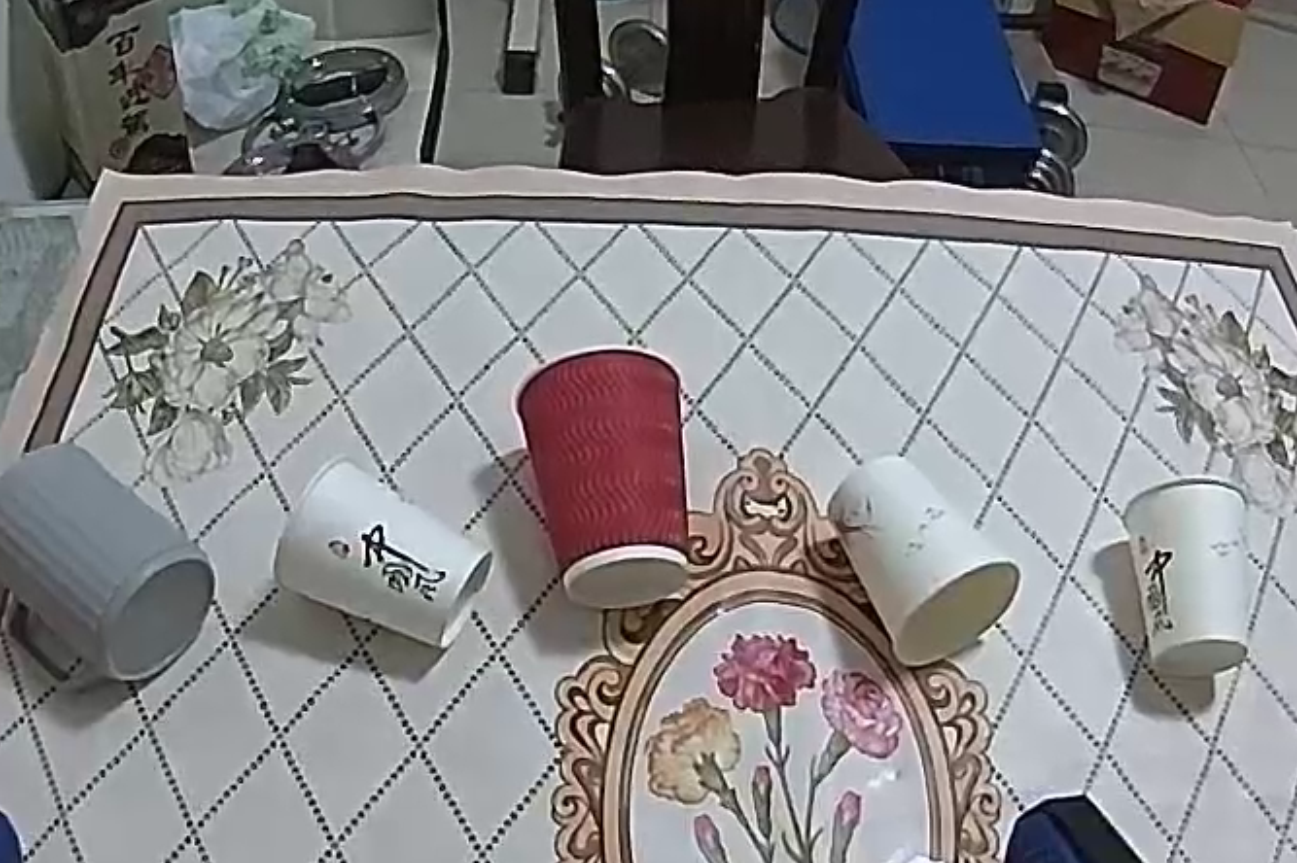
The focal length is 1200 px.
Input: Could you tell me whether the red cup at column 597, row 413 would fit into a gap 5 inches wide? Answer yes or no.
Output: Yes
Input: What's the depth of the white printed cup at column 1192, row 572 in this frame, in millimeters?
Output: 532 millimeters
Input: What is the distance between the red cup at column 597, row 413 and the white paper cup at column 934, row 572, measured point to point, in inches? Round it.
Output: 7 inches
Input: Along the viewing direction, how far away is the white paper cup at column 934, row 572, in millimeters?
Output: 527 millimeters
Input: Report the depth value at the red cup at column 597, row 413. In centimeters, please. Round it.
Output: 58 centimeters
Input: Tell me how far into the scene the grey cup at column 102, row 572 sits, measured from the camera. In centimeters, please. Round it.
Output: 53 centimeters
